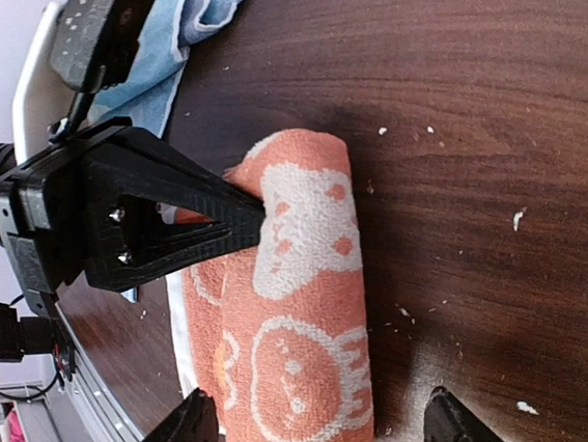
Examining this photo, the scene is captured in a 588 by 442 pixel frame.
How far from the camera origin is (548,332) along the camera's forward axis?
3.68 inches

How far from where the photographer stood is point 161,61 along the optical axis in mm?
244

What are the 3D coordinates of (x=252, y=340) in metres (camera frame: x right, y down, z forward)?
(-0.016, 0.046, 0.130)

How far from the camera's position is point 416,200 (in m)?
0.131

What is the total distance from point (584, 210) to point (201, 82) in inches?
9.56

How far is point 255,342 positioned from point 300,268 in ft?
0.117

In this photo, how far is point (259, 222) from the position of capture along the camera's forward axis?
0.144m

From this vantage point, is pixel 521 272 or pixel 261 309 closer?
pixel 521 272

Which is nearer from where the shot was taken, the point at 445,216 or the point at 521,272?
the point at 521,272

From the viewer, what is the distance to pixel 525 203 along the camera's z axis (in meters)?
0.103

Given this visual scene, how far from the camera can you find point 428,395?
119 millimetres

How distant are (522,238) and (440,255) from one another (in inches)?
1.25

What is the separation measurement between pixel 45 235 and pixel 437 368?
0.158 metres

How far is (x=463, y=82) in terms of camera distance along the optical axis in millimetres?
120

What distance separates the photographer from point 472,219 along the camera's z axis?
11.6 centimetres

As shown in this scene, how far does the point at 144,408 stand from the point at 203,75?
0.284 metres

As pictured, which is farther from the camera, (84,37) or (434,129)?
(434,129)

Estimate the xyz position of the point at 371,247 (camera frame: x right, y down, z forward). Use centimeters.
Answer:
(3.2, 1.1, 14.2)

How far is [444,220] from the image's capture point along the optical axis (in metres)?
0.123

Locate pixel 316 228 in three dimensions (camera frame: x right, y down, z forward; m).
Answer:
(0.008, 0.003, 0.121)

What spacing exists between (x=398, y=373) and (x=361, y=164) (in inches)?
3.50
